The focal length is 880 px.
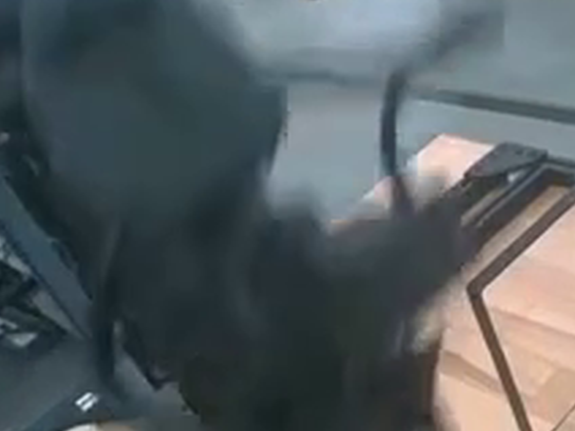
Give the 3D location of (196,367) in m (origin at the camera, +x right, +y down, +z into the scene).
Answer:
(-0.030, 0.052, 0.313)

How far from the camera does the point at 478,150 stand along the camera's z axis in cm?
93.6

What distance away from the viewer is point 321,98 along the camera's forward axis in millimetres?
3527

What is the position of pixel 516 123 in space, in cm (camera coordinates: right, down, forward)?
(73.6, -30.3, 281.0)

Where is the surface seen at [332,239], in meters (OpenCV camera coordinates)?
(0.017, 0.009, 0.320)

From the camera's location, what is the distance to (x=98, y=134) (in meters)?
0.263

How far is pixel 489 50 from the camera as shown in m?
3.380

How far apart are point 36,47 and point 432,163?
2.354 ft

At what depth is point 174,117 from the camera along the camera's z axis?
266 millimetres

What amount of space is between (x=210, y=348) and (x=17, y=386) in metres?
2.236

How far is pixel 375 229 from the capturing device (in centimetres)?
30.5

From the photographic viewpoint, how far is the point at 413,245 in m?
0.304

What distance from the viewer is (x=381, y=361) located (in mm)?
315

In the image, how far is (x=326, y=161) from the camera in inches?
120.08
